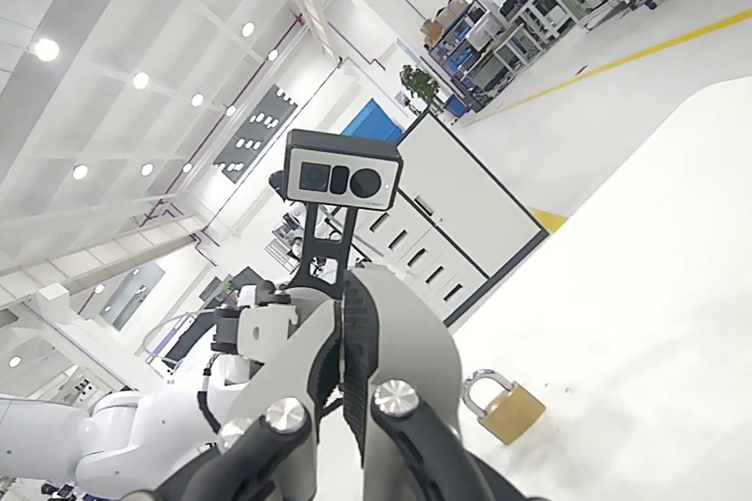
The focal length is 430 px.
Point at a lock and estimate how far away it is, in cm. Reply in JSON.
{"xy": [508, 409], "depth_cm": 32.9}
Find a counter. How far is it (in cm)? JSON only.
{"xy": [726, 427], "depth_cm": 20.8}
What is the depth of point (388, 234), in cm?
219.8
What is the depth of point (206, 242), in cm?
574.8
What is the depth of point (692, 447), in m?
0.22
